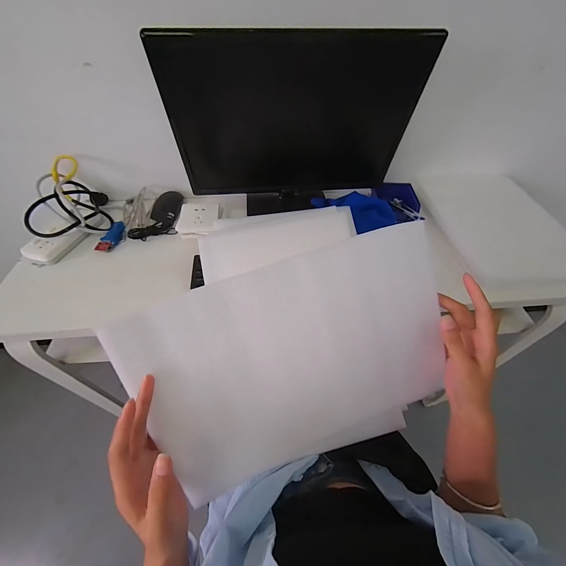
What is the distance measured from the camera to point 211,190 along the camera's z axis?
0.640 metres

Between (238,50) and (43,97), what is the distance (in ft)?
1.518

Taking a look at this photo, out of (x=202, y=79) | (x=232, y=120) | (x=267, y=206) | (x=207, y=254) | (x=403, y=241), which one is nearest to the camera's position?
(x=403, y=241)

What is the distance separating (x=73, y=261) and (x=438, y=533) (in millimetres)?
737

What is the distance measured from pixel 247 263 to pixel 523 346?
694 millimetres

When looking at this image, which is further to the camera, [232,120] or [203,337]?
[232,120]

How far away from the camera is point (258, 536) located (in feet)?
0.984

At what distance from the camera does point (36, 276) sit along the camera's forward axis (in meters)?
0.547

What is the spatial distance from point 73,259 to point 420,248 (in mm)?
667

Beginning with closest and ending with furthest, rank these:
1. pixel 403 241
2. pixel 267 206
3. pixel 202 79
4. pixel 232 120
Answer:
pixel 403 241
pixel 202 79
pixel 232 120
pixel 267 206

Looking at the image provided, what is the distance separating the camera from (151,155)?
72.2 centimetres

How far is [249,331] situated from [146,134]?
659 millimetres

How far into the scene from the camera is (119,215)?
66.5 centimetres

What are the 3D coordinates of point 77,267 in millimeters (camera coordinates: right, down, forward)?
(-438, -34, 578)

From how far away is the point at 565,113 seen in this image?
89.0cm

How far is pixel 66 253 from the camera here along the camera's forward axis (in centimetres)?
58.1

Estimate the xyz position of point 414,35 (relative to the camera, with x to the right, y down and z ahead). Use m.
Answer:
(0.202, -0.382, 0.419)

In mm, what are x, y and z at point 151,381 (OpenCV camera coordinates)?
(-137, 103, 284)

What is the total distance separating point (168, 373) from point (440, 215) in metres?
0.655

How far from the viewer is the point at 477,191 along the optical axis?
87.2 cm

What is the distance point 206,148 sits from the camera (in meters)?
0.596

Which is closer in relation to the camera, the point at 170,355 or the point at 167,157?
the point at 170,355

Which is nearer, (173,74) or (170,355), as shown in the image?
(170,355)
